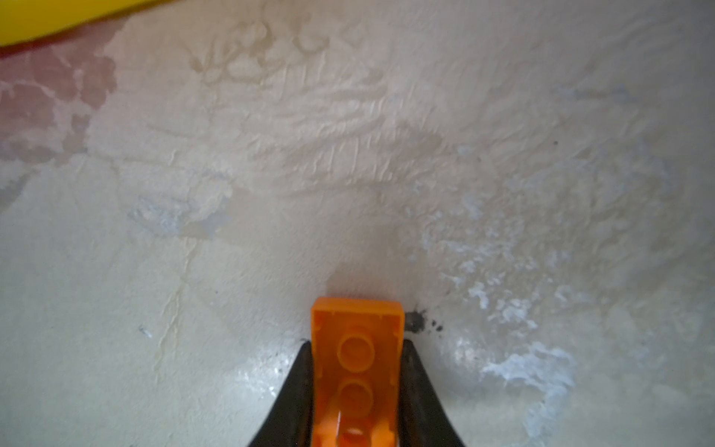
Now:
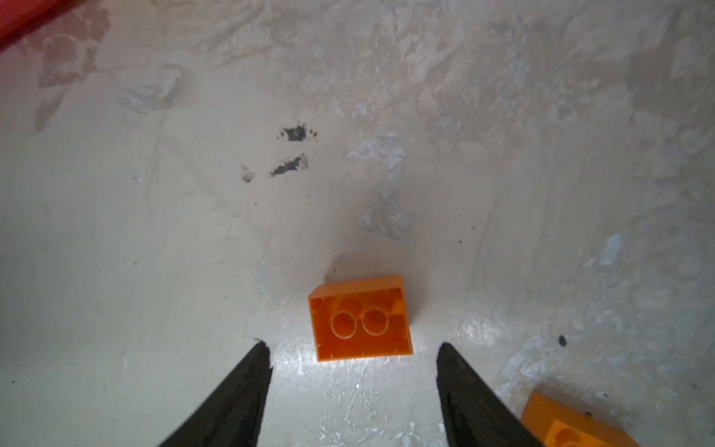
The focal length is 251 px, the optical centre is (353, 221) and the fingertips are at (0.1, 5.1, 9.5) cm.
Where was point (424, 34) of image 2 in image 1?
[636, 222]
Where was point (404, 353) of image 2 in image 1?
out of view
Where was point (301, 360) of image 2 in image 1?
out of view
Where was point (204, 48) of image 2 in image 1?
[276, 160]
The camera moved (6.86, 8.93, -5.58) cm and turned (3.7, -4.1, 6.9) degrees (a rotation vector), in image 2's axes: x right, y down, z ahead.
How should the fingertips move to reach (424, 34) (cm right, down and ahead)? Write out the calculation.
Same point in image 1: (636, 222)
Lens distortion: small
With the camera's turn undone = (636, 222) rotated by (-3.7, 4.1, -6.9) degrees = (679, 201)
Disparity in x = 679 - 424 = 255 px
Pixels from centre = 679 - 353 = 326 px
Depth = (focal length * move right - pixels from centre * move ahead) / disparity = (251 * 6.86 - 326 * (-5.58)) / 255 = (1721.86 - (-1819.08)) / 255 = 3540.94 / 255 = 13.9 cm
Right of the camera: about 4.0 cm
Down from the camera: about -9.7 cm
From the fingertips = (right, down, depth) - fingertips = (4.0, -9.7, 13.9) - (0.1, 5.1, 9.5) = (3.9, -14.8, 4.4) cm
Is that point where the fingertips would close? no
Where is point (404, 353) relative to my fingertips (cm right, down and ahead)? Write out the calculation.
Same point in image 1: out of view, so can't triangulate
Depth: about 12.3 cm
Right of the camera: about 2.5 cm
Down from the camera: about 6.0 cm
From the fingertips = (right, down, depth) - fingertips = (2.5, 6.0, 12.3) - (0.1, 5.1, 9.5) = (2.4, 0.9, 2.8) cm
Is that point where the fingertips would close? no
